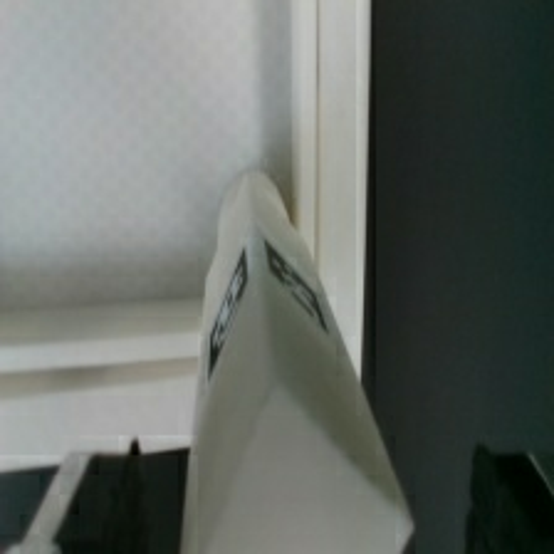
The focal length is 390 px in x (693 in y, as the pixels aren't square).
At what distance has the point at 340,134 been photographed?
15.8 centimetres

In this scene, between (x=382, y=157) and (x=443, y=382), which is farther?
(x=443, y=382)

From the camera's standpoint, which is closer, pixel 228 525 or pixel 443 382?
pixel 228 525

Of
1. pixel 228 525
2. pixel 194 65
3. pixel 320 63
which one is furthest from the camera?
pixel 194 65

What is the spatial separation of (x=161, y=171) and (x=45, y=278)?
0.061 m

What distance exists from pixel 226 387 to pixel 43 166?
0.137 metres

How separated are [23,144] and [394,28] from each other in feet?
0.555

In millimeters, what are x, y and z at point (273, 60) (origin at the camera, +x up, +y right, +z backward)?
(54, -3, -177)

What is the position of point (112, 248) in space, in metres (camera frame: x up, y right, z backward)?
(0.006, -0.079, -0.183)

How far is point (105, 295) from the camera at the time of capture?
18.6 cm

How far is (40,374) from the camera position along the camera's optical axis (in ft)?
0.552

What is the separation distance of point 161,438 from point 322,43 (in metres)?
0.119

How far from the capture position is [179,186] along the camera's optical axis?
0.598 ft

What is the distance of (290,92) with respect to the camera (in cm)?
18.0

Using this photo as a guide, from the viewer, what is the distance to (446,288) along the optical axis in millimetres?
209

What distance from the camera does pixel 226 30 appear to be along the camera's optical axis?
0.567 feet

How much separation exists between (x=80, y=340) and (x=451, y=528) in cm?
21.5

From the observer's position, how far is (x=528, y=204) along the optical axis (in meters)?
0.206

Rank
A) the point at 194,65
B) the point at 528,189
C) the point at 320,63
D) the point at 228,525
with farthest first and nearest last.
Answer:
1. the point at 528,189
2. the point at 194,65
3. the point at 320,63
4. the point at 228,525

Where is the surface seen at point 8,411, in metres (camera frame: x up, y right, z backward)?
(-0.034, -0.117, -0.168)

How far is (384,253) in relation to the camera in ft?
0.662

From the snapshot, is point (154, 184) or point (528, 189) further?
point (528, 189)

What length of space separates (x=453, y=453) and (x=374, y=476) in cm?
18.4
